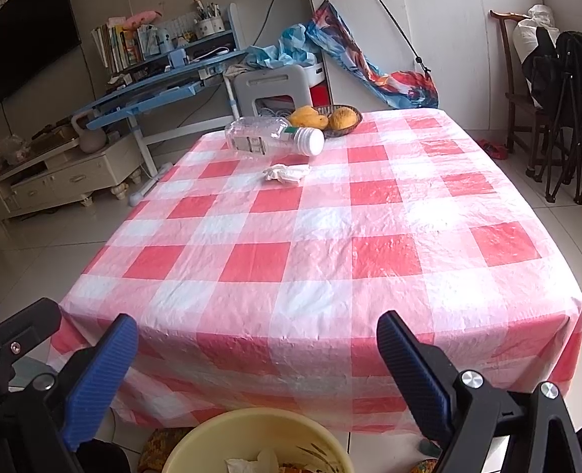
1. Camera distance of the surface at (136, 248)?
0.324 m.
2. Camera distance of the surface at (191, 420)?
0.378 m.
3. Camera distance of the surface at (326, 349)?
0.195 m.
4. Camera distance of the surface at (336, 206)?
0.324 m.
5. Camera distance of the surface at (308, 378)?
0.225 m.
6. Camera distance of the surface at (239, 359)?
0.217 m.
